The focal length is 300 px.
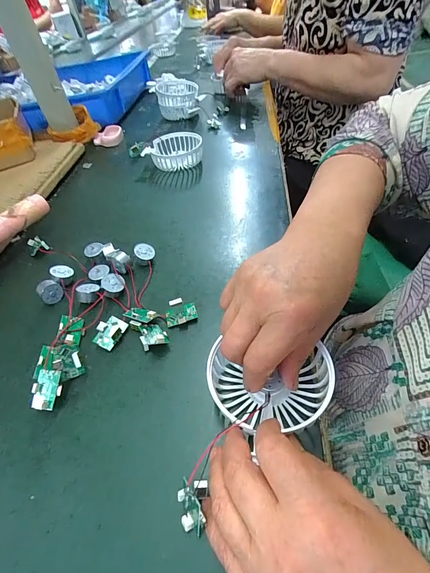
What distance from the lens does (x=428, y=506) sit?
20.5 cm

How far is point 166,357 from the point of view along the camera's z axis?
0.272 meters

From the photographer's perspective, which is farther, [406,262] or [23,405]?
[406,262]

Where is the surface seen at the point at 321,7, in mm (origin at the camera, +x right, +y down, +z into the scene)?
(192, -506, 545)

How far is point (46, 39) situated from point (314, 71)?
1427 mm

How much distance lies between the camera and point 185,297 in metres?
0.315

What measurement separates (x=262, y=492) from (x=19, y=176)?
552 millimetres

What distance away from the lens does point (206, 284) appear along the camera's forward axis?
1.068ft

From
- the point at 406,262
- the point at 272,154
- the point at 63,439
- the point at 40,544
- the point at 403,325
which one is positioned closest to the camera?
the point at 40,544

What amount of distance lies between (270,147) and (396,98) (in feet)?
0.801

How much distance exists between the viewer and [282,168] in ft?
1.545

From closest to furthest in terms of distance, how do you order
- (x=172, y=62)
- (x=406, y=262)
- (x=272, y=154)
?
1. (x=272, y=154)
2. (x=406, y=262)
3. (x=172, y=62)

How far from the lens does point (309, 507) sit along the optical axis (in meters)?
0.137

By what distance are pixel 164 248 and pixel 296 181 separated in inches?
18.10

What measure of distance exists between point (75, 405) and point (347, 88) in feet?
2.174

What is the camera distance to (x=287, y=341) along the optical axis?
0.185m

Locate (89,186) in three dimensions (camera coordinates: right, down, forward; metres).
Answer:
(-0.206, -0.163, 0.492)

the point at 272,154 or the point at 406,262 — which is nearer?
the point at 272,154

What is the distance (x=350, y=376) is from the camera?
0.323m

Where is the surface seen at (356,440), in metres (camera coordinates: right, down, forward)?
(0.136, 0.148, 0.288)

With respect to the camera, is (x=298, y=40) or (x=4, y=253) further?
(x=298, y=40)

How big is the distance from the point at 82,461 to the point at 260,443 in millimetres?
142

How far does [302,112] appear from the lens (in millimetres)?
691
